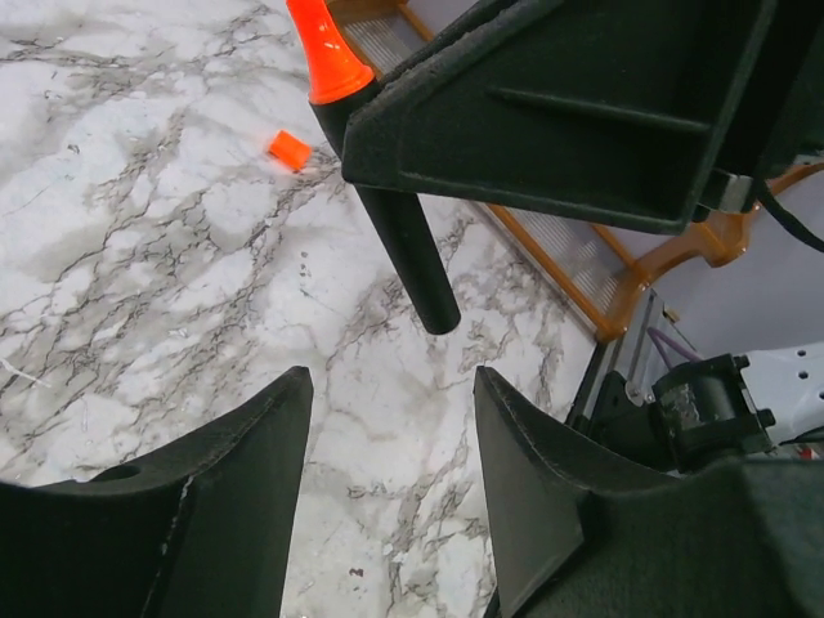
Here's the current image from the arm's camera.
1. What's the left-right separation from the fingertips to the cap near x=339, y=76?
0.4 inches left.
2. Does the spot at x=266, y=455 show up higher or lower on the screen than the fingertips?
Lower.
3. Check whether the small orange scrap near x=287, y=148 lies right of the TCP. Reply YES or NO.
NO.
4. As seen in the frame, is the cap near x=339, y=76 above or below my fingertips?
Above.
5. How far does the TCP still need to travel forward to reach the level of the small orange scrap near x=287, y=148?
12.0 inches.
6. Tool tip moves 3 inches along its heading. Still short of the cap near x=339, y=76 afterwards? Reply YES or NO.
NO.
